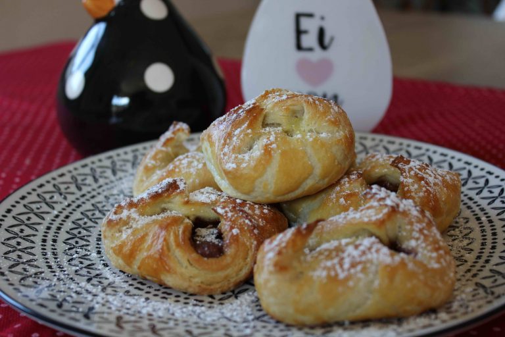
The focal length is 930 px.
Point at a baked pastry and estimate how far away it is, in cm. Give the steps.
Location: (357, 264)
Edge pixels: (254, 282), (448, 249)
Apparent span = √((448 - 254)² + (282 - 249)²) = 197 px
Actual span ≈ 8.0 cm
Distance from the camera = focal length · actual span / apparent span = 930 · 8.0 / 197 = 37.8 cm
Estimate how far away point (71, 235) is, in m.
0.470
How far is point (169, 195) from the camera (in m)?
0.438
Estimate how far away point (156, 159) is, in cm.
50.4
